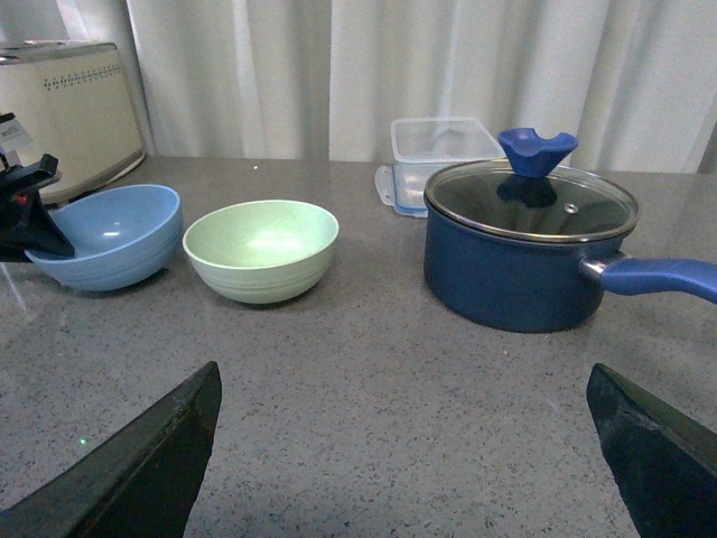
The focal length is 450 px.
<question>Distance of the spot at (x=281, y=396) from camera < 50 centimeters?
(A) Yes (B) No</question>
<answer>(A) Yes</answer>
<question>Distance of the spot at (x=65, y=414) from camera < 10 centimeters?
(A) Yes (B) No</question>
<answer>(B) No</answer>
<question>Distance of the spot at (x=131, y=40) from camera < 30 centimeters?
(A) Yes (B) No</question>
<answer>(B) No</answer>
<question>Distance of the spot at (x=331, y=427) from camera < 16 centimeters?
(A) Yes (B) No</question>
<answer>(B) No</answer>
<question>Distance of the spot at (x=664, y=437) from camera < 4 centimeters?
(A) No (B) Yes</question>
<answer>(A) No</answer>
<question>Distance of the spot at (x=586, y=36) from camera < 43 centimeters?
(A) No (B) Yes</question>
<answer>(A) No</answer>
